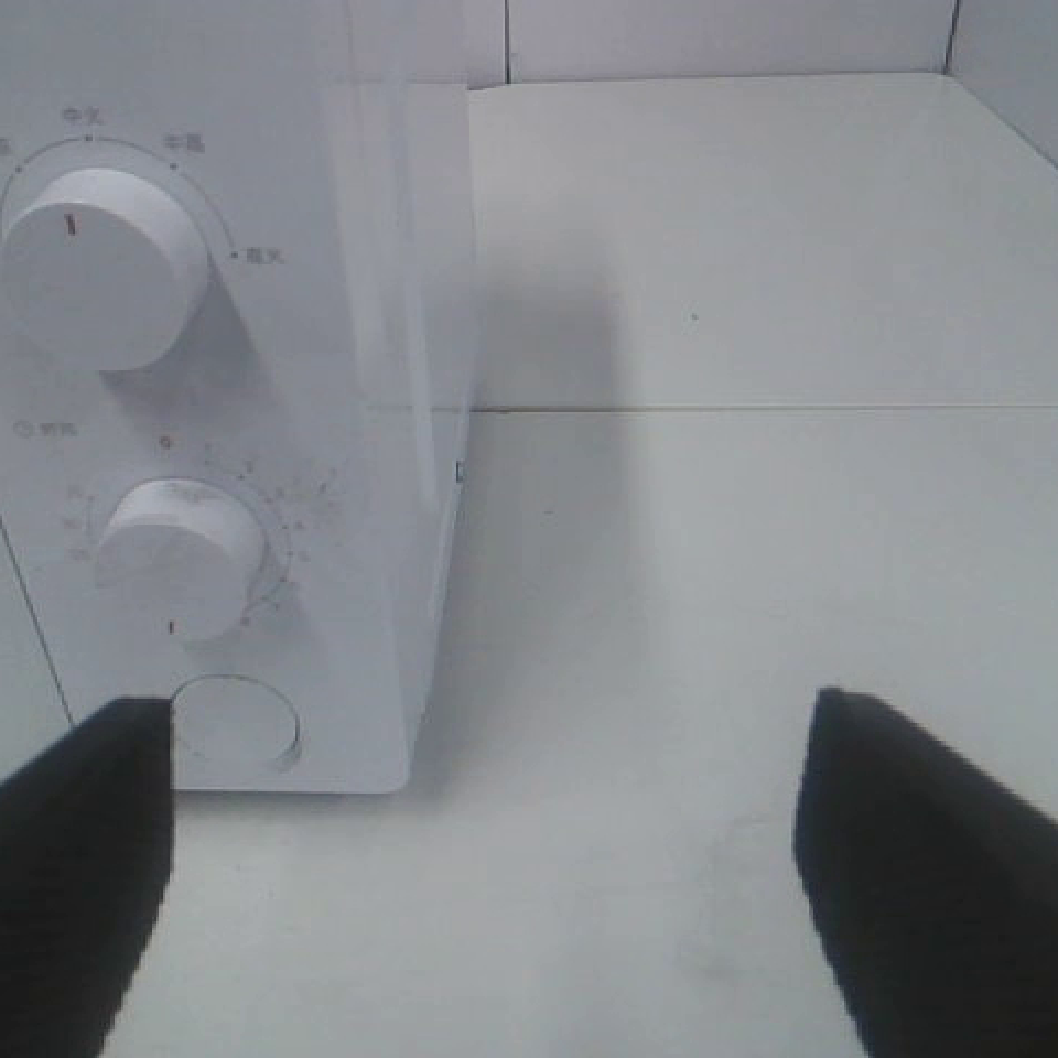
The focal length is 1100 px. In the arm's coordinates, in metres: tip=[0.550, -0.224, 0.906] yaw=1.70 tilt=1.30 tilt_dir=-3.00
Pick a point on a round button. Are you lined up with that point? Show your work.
Round button: at (102, 254)
Spot straight below the gripper: below the image
Error right in the image ≈ -0.072 m
Error up in the image ≈ 0.118 m
Image right, in the arm's axes = (cos(yaw), sin(yaw)) = (cos(1.70), sin(1.70)) = (-0.129, 0.992)
Image up, in the arm's axes = (-sin(yaw), cos(yaw)) = (-0.992, -0.129)
Move = error right * image right + error up * image up = -0.072 * (-0.129, 0.992) + 0.118 * (-0.992, -0.129) = (-0.108, -0.087) m
Target = tip + move = (0.550, -0.224) + (-0.108, -0.087) = (0.442, -0.311) m
Length of the move = sqrt((-0.108)^2 + (-0.087)^2) = 0.139 m
Lined up (within 0.02 m)? 0.139 >= 0.02, so no
